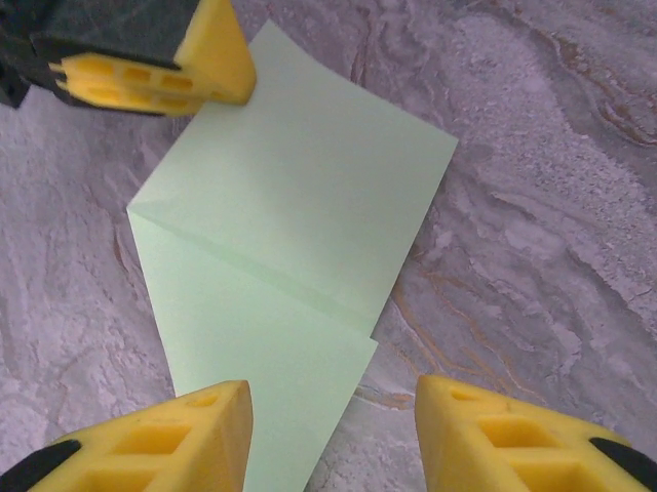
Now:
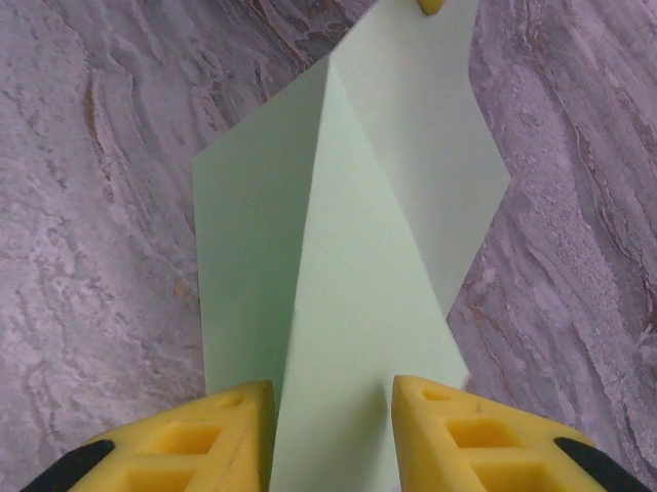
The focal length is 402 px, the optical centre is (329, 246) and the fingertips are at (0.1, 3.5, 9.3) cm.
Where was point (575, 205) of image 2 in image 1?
[559, 123]
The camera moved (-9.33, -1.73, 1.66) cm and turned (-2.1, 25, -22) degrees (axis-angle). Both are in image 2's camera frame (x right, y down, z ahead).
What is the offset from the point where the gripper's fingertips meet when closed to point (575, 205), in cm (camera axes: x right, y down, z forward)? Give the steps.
Match in image 1: (559, 123)
Lens distortion: small
With the camera's turn undone = (559, 123) rotated by (2.1, -25, 22) degrees = (394, 178)
Shift in x = 394 − 575 = -181 px
Pixels from centre = 394 − 329 = 65 px
Depth = (focal length × move right − pixels from centre × move ahead) ÷ shift = (402 × (-9.33) − 65 × 1.66) ÷ (-181) = (-3750.66 − 107.9) ÷ (-181) = -3858.56 ÷ (-181) = 21.3 cm
Right of the camera = (x − centre x) × depth ÷ focal length = (575 − 329) × 21.3 ÷ 402 = 13.0 cm
Down from the camera = (y − centre y) × depth ÷ focal length = (205 − 246) × 21.3 ÷ 402 = -2.2 cm
From the fingertips = (right, down, depth) − fingertips = (13.0, -2.2, 21.3) − (0.1, 3.5, 9.3) = (12.9, -5.7, 12.0) cm
Would the fingertips close on that exact spot? no
